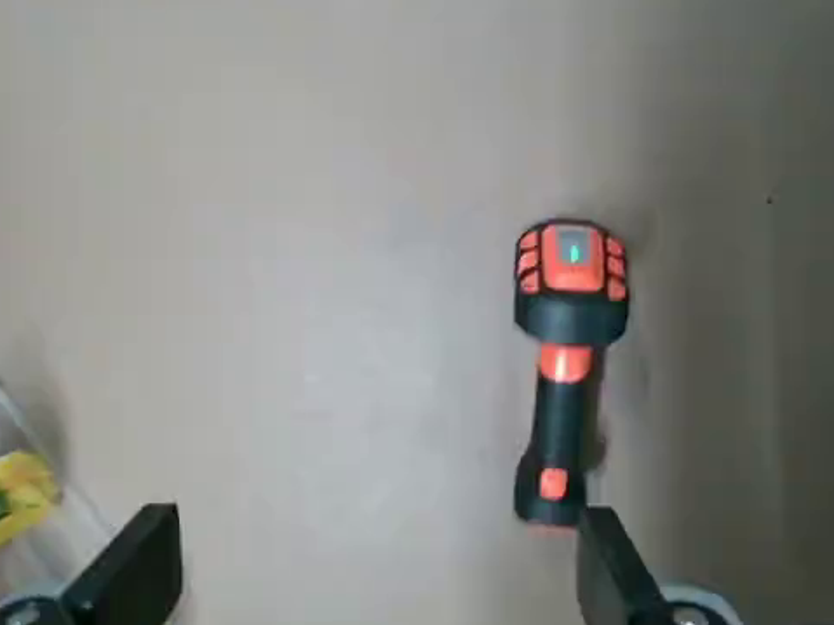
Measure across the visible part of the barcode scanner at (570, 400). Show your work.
Actual span ~ 19.5 cm
Edge pixels: (570, 525), (572, 220)
Apparent span = sqrt((572 - 570)**2 + (525 - 220)**2) = 305 px
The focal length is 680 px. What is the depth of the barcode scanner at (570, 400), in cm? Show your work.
Depth = focal length * actual span / apparent span = 680 * 19.5 / 305 = 43.5 cm
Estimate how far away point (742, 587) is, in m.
0.490
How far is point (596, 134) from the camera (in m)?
0.461
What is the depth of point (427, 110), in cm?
47.6
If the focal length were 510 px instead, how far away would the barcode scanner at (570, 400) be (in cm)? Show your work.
Depth = focal length * actual span / apparent span = 510 * 19.5 / 305 = 32.6 cm
